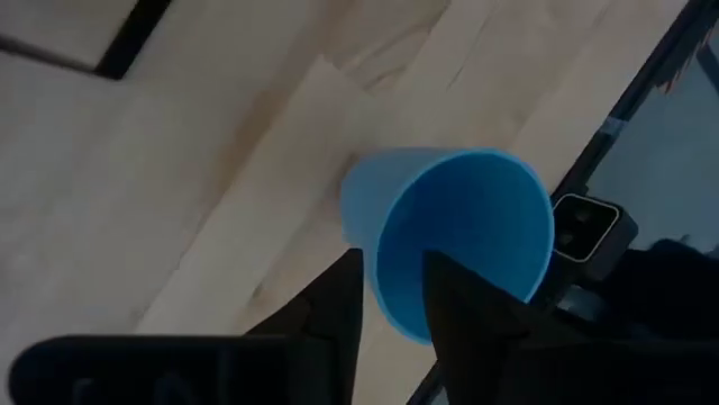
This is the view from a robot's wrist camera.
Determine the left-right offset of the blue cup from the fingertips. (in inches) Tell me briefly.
Roughly 1.5 inches right for the blue cup.
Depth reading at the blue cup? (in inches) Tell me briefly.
Depth: 7.5 inches.
